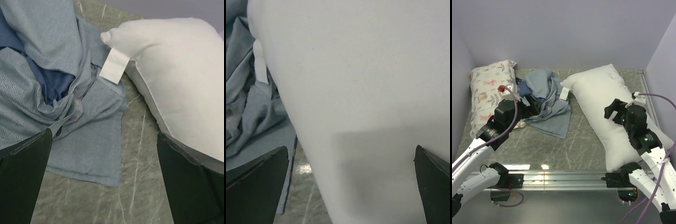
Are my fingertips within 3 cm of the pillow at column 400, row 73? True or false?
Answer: false
